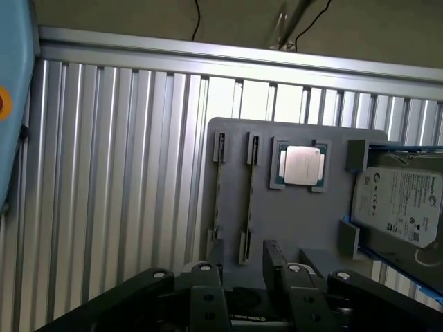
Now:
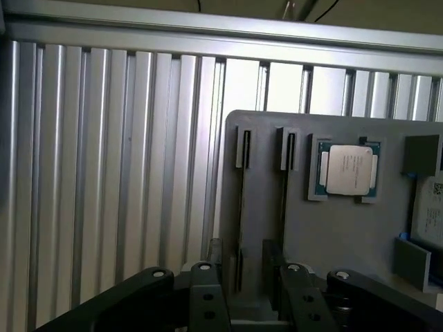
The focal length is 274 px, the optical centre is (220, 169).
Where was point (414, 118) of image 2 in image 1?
[357, 126]
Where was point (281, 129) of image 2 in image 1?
[248, 133]
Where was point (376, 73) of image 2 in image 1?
[327, 90]
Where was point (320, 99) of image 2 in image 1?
[282, 110]
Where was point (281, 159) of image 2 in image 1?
[247, 156]
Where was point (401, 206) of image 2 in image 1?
[345, 195]
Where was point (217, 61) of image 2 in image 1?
[202, 78]
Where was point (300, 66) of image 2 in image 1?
[267, 83]
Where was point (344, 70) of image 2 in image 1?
[301, 87]
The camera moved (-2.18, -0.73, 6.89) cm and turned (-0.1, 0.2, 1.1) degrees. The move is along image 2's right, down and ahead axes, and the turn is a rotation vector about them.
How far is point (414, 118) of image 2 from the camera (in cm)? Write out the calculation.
In image 1: (357, 126)
Lens distortion: small
With the camera's turn undone = (357, 126) rotated by (0.1, -0.2, -1.1) degrees = (355, 123)
Parallax in x = 355 - 414 = -59 px
Pixels from centre = 355 - 220 = 135 px
Depth = (focal length · move right - pixels from centre · move ahead) / parallax = (274 · (-2.18) - 135 · 6.89) / (-59) = (-597.32 - 930.15) / (-59) = -1527.47 / (-59) = 25.9 cm
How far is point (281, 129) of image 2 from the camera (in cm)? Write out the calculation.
In image 1: (248, 133)
Lens distortion: small
With the camera's turn undone = (248, 133) rotated by (0.1, -0.2, -1.1) degrees = (246, 132)
Parallax in x = 246 - 281 = -35 px
Pixels from centre = 246 - 220 = 26 px
Depth = (focal length · move right - pixels from centre · move ahead) / parallax = (274 · (-2.18) - 26 · 6.89) / (-35) = (-597.32 - 179.14) / (-35) = -776.46 / (-35) = 22.2 cm
